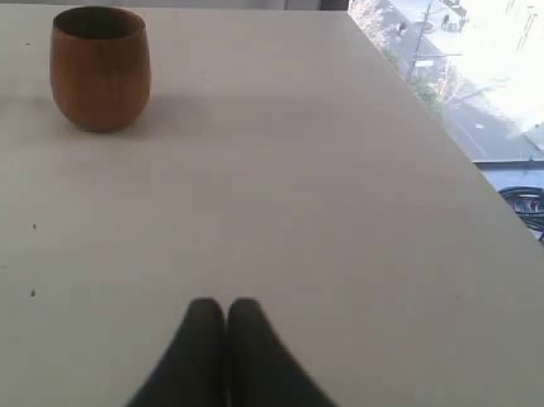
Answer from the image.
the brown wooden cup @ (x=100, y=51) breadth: 7.3 cm
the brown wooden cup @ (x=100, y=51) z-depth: 44.4 cm
